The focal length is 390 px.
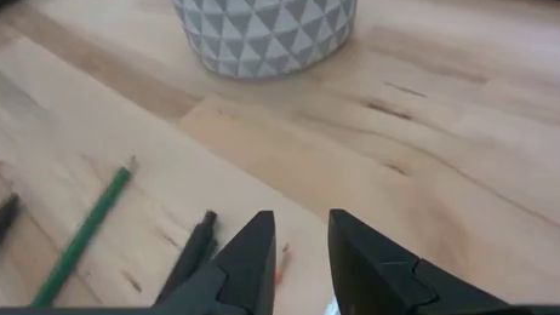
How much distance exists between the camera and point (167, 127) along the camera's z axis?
0.864 feet

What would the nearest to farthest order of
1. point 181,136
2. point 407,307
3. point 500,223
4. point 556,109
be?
1. point 407,307
2. point 500,223
3. point 556,109
4. point 181,136

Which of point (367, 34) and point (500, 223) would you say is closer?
point (500, 223)

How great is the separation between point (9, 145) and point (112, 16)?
7.13 inches

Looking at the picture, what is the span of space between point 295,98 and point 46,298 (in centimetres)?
17.9

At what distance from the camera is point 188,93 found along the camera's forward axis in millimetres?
284

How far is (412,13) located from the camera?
29.6cm

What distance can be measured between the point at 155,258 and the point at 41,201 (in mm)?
99

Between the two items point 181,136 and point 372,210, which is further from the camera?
point 181,136

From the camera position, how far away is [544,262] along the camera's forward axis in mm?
163

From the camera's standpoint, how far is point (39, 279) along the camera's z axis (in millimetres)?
202

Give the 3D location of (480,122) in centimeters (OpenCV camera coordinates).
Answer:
(10.8, -1.9, 21.6)

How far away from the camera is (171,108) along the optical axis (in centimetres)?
27.6

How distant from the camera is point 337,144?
22.5 cm

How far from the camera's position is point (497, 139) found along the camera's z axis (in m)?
0.207

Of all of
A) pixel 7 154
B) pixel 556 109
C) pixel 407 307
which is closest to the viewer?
pixel 407 307

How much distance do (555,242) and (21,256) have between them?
264 mm

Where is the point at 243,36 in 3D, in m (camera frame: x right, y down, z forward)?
(-0.023, -0.076, 0.246)

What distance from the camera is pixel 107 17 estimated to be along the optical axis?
1.305 feet

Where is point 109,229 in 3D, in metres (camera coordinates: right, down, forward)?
(-0.095, 0.040, 0.215)

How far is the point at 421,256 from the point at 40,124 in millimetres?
282
